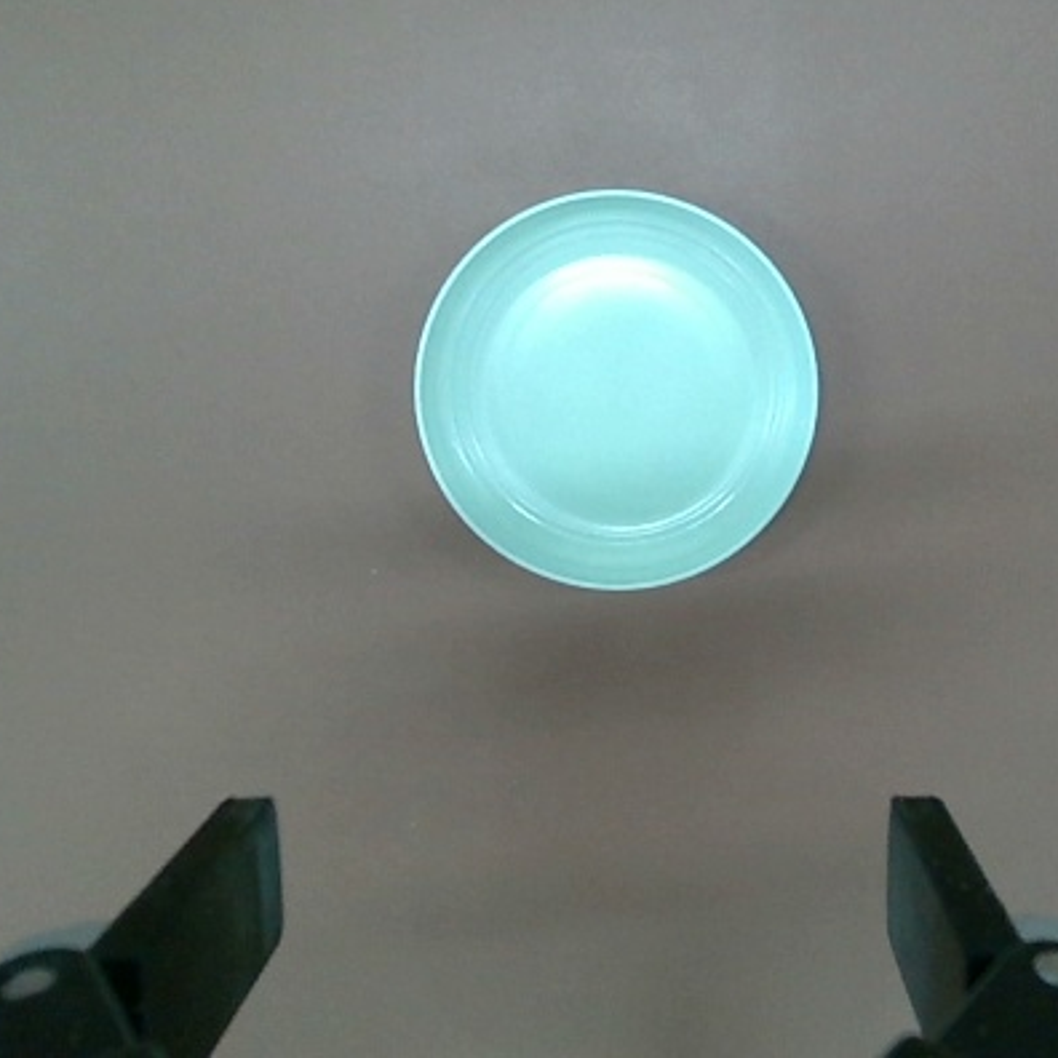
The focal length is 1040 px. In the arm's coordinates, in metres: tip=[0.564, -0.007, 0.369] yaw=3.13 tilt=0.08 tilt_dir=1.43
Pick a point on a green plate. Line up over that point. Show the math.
Green plate: pixel (618, 356)
Spot straight below the gripper: (639, 428)
Error right in the picture ≈ -0.009 m
Error up in the picture ≈ 0.037 m
Picture right, in the arm's axes = (cos(yaw), sin(yaw)) = (cos(3.13), sin(3.13)) = (-1.000, 0.012)
Picture up, in the arm's axes = (-sin(yaw), cos(yaw)) = (-0.012, -1.000)
Move = error right · picture right + error up · picture up = -0.009 · (-1.000, 0.012) + 0.037 · (-0.012, -1.000) = (0.009, -0.037) m
Target = tip + move = (0.564, -0.007) + (0.009, -0.037) = (0.573, -0.044) m
Length of the move = √(0.009² + (-0.037)²) = 0.038 m
Lined up before the move (within 0.02 m)? 0.038 ≥ 0.02, so no
